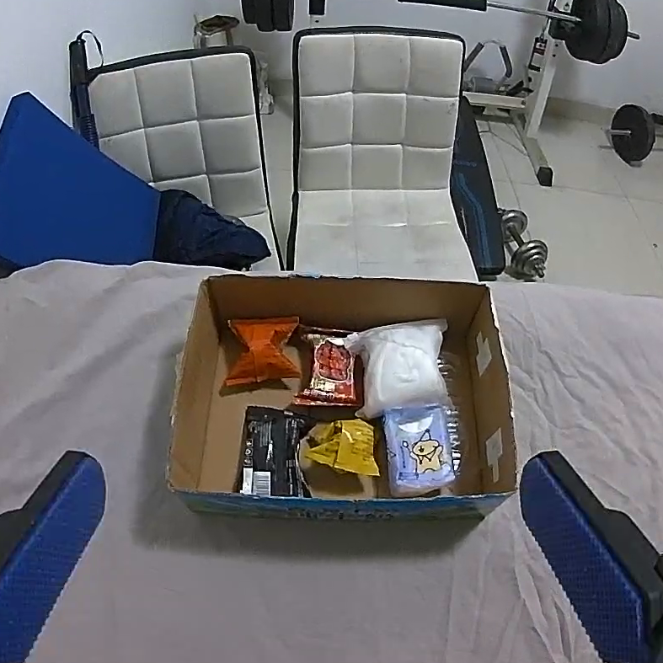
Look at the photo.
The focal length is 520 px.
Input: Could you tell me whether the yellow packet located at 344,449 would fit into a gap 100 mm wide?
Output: Yep
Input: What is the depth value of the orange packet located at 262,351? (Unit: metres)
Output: 0.59 m
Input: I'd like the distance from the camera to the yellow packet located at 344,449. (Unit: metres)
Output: 0.52 m
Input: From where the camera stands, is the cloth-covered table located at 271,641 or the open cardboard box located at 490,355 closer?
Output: The cloth-covered table
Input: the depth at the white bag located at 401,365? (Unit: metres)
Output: 0.57 m
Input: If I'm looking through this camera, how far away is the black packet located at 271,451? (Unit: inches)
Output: 22 in
